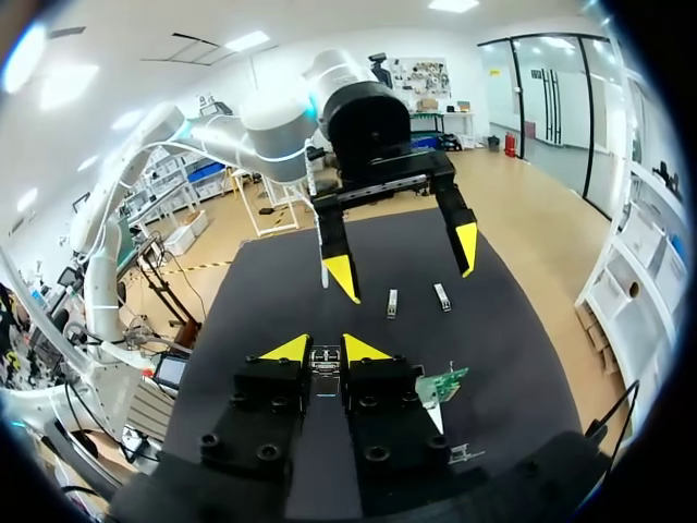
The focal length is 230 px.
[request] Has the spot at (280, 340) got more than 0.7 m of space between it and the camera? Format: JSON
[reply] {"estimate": false}
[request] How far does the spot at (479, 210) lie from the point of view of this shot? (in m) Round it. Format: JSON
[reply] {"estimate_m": 1.88}
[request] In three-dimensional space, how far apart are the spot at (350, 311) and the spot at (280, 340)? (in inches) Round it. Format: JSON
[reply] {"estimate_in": 5}
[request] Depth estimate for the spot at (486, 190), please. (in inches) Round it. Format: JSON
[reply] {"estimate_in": 86}
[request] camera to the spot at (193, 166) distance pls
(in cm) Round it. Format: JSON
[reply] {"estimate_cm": 381}
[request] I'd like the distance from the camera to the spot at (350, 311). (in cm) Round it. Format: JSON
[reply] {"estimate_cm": 41}
